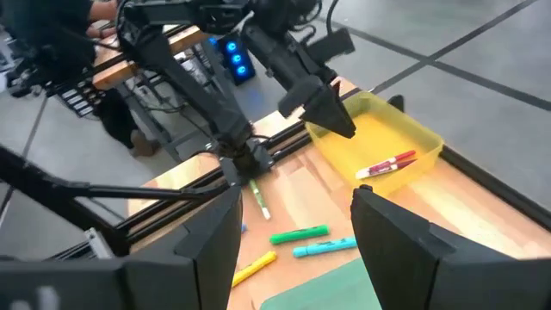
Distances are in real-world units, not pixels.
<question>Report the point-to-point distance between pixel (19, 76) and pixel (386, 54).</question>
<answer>2.61 metres</answer>
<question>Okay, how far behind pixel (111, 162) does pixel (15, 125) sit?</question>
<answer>0.92 metres</answer>
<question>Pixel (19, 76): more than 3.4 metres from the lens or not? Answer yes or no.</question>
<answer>No</answer>
